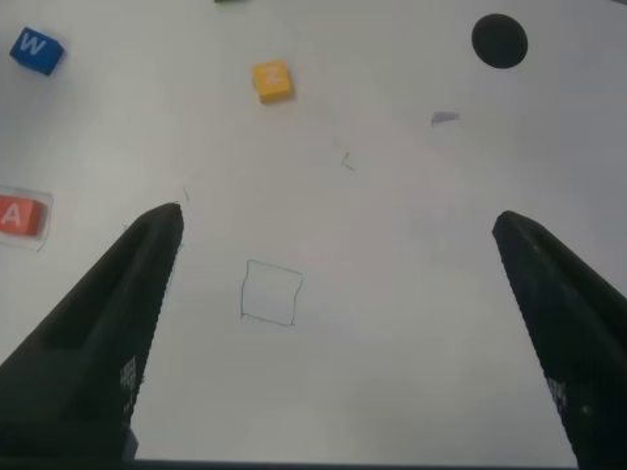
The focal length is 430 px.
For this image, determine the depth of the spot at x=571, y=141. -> 421 millimetres.
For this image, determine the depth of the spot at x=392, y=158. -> 398 millimetres.
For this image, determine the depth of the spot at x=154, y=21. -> 390 millimetres.
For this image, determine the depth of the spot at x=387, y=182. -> 395 millimetres.
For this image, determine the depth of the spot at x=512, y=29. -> 430 millimetres.
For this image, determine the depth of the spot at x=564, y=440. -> 380 millimetres.
